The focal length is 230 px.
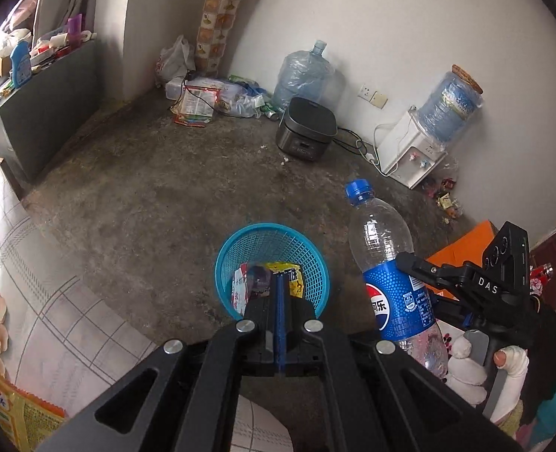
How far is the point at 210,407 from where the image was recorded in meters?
0.042

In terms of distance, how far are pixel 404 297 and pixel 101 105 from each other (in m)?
1.433

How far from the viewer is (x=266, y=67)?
1.163 meters

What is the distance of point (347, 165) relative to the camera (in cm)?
114.0

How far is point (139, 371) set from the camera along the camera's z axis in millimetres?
50

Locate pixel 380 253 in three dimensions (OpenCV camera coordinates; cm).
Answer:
(9.9, 2.6, 20.5)

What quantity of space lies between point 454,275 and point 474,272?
0.018 metres

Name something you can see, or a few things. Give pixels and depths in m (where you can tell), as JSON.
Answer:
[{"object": "blue basket", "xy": [272, 266]}, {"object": "floral tablecloth", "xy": [54, 324]}, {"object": "Pepsi bottle", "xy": [391, 286], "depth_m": 0.191}, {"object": "yellow snack wrapper", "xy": [20, 417]}]

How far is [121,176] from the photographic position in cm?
69.5

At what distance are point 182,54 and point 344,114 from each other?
1.029 m

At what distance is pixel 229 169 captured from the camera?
0.866 metres

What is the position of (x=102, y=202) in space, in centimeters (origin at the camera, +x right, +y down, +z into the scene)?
(-60.9, -8.0, 62.3)

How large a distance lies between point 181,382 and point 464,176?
6.177ft

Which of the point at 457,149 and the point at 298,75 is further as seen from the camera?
the point at 457,149

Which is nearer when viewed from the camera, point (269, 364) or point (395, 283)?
point (269, 364)

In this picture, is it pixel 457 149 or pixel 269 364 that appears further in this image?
pixel 457 149

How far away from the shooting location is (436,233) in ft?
3.787

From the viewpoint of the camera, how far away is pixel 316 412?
523 millimetres
